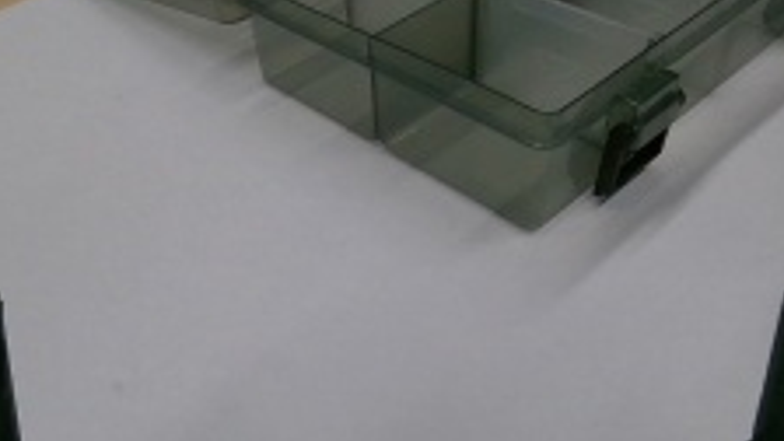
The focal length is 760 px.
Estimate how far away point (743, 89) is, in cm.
25.6
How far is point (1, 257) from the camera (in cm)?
23.5
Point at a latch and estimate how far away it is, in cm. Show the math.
Position in the image: (649, 106)
Edge pixels: (599, 197), (667, 71)
Apparent size = √((667 − 599)² + (197 − 71)²) = 143 px
Actual size ≈ 3.8 cm
Depth = focal length × actual size ÷ apparent size = 760 × 3.8 ÷ 143 = 20.2 cm
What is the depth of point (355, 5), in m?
0.289
